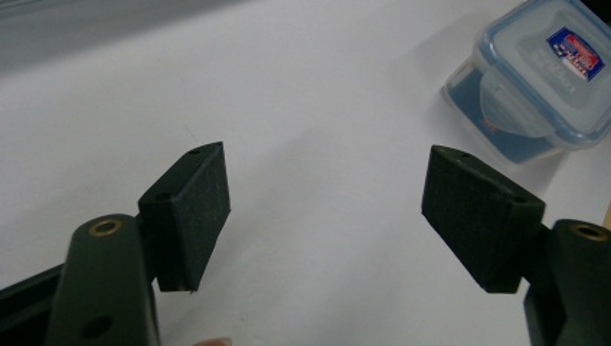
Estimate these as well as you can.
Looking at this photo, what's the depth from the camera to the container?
19.3 centimeters

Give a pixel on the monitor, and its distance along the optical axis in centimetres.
I don't see any monitor in this image.

